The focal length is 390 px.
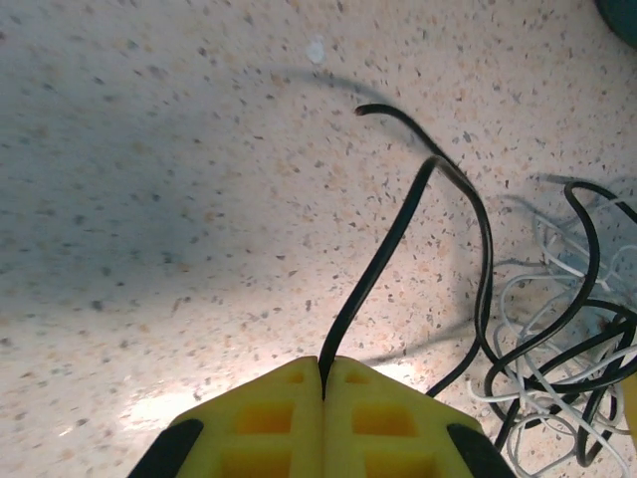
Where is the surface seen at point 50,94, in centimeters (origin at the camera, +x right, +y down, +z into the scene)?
(-8.2, -4.4, 11.8)

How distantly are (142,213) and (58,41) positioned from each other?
0.06m

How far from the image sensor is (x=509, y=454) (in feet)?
0.61

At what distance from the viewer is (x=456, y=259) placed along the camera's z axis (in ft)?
0.55

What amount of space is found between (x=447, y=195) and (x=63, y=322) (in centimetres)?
15.0

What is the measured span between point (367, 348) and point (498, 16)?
150mm

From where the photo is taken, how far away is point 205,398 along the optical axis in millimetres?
141

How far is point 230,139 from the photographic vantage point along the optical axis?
0.14m

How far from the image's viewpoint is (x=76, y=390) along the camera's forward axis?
127mm

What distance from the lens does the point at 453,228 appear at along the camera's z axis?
0.545 feet

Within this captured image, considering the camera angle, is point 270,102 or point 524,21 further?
point 524,21

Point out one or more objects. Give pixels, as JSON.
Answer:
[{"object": "black cable", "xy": [382, 254]}, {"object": "white cable", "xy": [532, 326]}]

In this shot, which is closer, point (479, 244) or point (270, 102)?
point (270, 102)

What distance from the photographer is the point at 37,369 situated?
4.86 inches

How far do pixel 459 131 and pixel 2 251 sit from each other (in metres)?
0.17

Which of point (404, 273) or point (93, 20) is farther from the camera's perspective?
point (404, 273)

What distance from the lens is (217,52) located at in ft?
0.43

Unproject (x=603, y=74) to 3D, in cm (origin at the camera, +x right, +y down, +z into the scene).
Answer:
(13.6, -7.8, 18.3)
